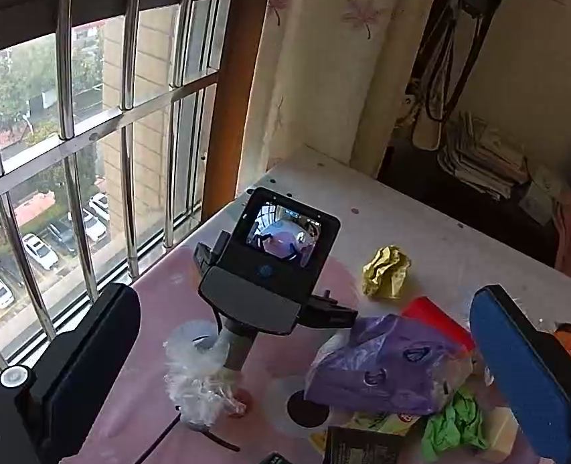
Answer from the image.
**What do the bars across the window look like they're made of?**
They look like they're made of shiny metal.

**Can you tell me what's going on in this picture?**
A handheld device with a lit screen stands over a table scattered with crumpled wrappers and packets, beside a barred window overlooking parked cars.

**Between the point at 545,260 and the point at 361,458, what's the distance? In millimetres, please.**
1036

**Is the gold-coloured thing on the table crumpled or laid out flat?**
Crumpled up

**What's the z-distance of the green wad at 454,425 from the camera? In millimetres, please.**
347

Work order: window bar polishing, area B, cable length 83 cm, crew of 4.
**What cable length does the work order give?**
83 cm

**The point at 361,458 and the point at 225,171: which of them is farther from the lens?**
point at 225,171

